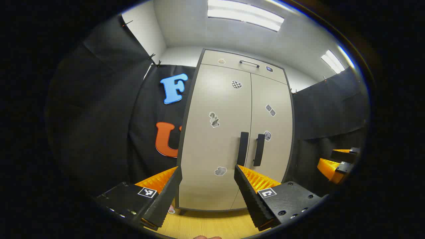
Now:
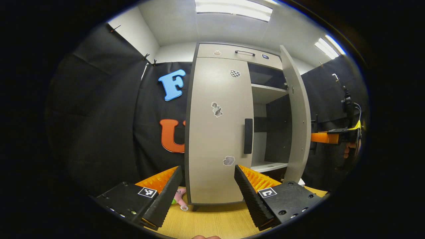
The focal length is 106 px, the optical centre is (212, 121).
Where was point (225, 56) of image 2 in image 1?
[229, 66]
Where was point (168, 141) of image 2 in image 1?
[162, 145]
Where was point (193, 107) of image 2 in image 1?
[191, 115]
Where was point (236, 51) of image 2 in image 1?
[241, 61]
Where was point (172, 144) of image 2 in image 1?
[165, 148]
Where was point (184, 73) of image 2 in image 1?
[186, 78]
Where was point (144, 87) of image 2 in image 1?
[145, 87]
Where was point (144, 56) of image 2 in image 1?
[150, 56]
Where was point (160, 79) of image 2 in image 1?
[162, 81]
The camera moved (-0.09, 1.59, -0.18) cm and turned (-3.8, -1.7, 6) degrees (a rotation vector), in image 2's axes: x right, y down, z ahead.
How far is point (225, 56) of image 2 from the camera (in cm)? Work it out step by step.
Match in image 1: (229, 66)
Lens distortion: too large to triangulate
Depth ~ 41.1 cm
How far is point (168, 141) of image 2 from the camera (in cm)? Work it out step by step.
Match in image 1: (162, 145)
Lens distortion: too large to triangulate
Depth ~ 81.4 cm
